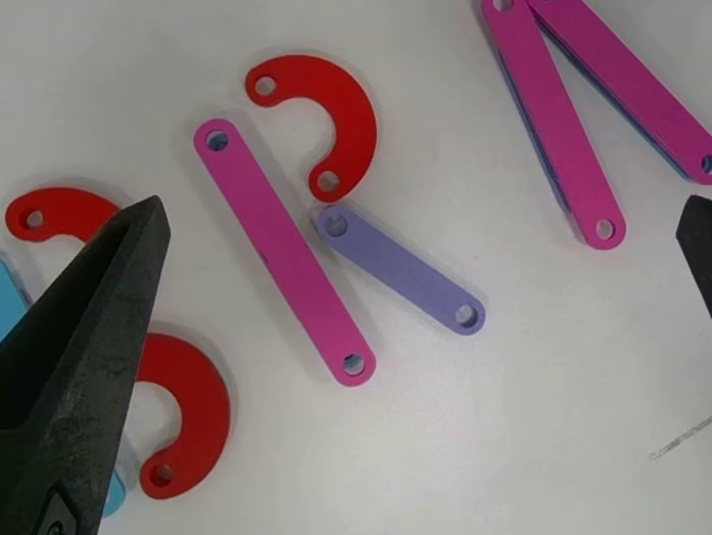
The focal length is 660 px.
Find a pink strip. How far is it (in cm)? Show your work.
Location: (258, 211)
Edges: (206, 123), (363, 383)
Size in pixels = √((363 − 206)² + (383 − 123)²) = 304 px
Physical size ≈ 13.1 cm
Depth = focal length × physical size ÷ size in pixels = 660 × 13.1 ÷ 304 = 28.4 cm
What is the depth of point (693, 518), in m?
0.309
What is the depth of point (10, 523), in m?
0.068
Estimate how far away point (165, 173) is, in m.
0.290
